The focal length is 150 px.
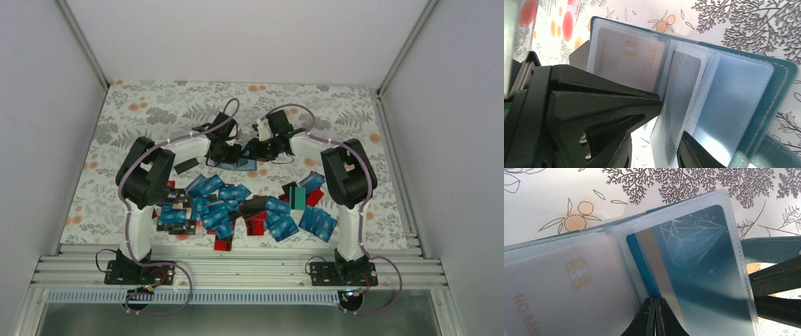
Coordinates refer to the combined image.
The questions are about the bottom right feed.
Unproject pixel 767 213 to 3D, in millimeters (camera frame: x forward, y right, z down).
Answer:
(130, 99, -33)

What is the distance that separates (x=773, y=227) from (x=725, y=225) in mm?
60

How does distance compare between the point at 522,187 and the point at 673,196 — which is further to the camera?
the point at 673,196

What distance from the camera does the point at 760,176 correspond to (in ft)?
0.411

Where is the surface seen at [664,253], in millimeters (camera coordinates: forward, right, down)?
(90, 6, 1)

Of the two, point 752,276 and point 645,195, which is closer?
point 752,276

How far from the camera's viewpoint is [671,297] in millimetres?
94

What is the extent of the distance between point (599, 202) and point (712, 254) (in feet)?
0.262

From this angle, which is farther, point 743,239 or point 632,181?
point 743,239

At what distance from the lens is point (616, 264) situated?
0.085 meters

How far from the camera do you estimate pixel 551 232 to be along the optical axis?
8.4 cm

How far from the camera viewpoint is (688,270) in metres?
0.094

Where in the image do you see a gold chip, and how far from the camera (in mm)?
[578,273], 65 mm

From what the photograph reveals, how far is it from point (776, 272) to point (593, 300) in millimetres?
86

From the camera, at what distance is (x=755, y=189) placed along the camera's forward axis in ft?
0.409

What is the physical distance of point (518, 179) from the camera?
0.078 metres

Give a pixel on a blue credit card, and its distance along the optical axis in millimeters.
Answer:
(690, 255), 94 millimeters

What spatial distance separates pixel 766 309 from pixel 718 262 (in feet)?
0.120

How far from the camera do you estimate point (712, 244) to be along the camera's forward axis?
4.05 inches
